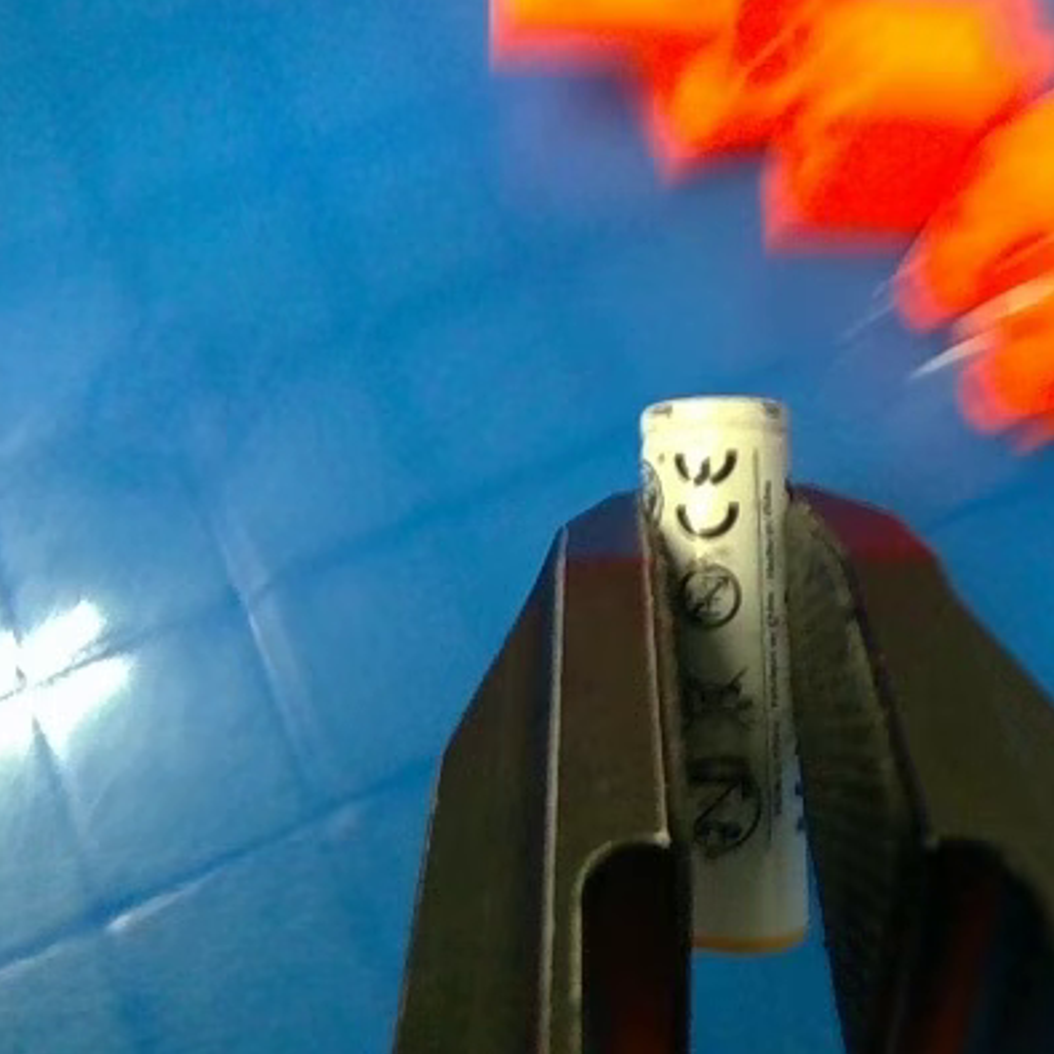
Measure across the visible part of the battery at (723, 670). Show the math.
Real size ≈ 4.8 cm
Edge pixels: (711, 400), (737, 951)
Apparent size = √((737 - 711)² + (951 - 400)²) = 552 px
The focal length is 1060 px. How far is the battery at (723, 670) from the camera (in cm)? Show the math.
Depth = focal length × real size / apparent size = 1060 × 4.8 / 552 = 9.2 cm
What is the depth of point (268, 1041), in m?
0.111
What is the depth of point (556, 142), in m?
0.155
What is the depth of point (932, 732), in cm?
6.4
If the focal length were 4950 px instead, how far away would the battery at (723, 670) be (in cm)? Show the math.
Depth = focal length × real size / apparent size = 4950 × 4.8 / 552 = 43.0 cm
